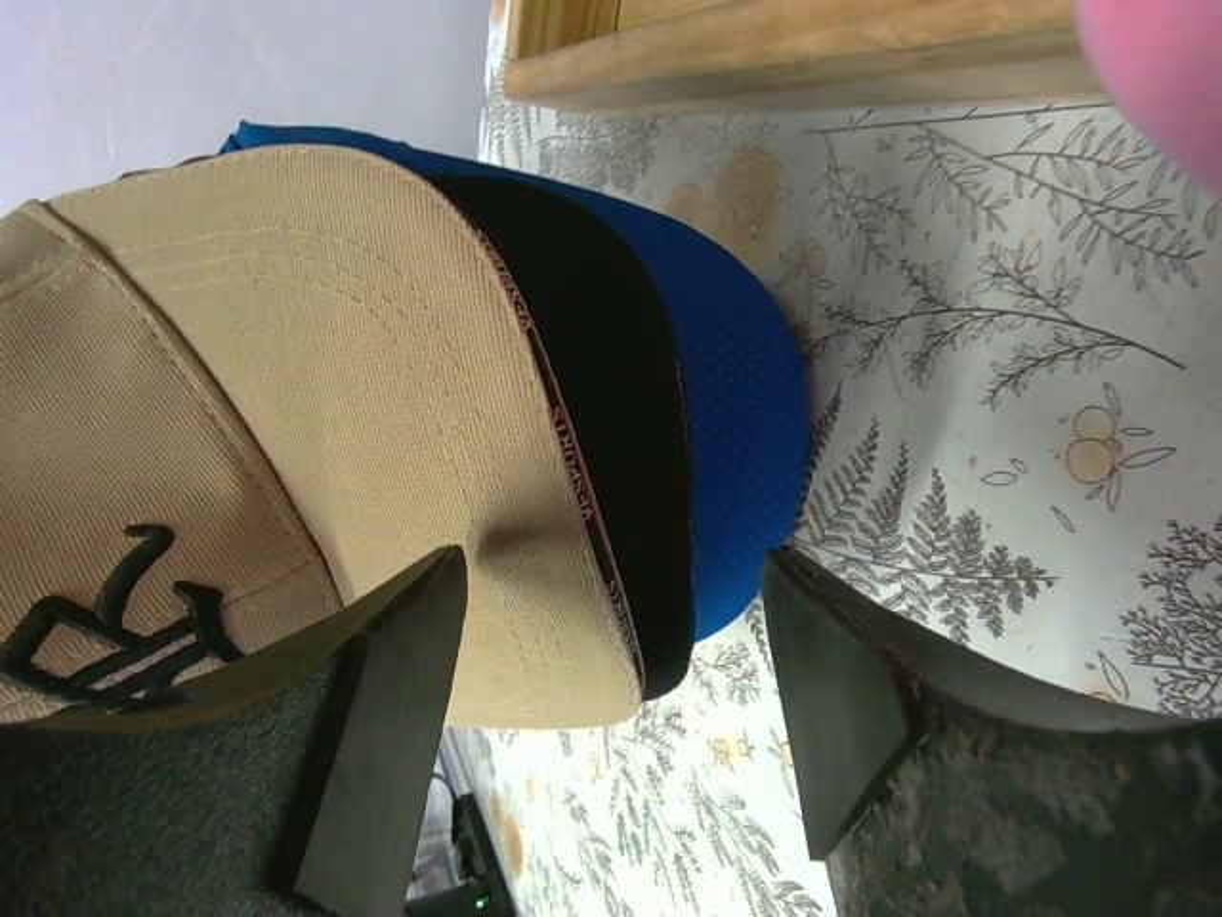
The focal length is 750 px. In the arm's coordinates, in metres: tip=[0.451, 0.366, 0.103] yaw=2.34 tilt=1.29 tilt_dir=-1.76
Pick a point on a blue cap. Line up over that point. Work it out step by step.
Blue cap: pixel (739, 362)
Where the gripper would land: (614, 560)
Offset right in the image: about -0.024 m, ignoring height (the point only appears right of the landing spot because of the viewpoint)
Offset up in the image: about 0.047 m
Image right, in the arm's axes = (cos(yaw), sin(yaw)) = (cos(2.34), sin(2.34)) = (-0.696, 0.718)
Image up, in the arm's axes = (-sin(yaw), cos(yaw)) = (-0.718, -0.696)
Move = offset right * image right + offset up * image up = -0.024 * (-0.696, 0.718) + 0.047 * (-0.718, -0.696) = (-0.017, -0.050) m
New position = tip + move = (0.451, 0.366) + (-0.017, -0.050) = (0.434, 0.316) m
Distance to move = sqrt((-0.017)^2 + (-0.050)^2) = 0.053 m
Lined up to begin with (within 0.02 m)? 0.053 >= 0.02, so no
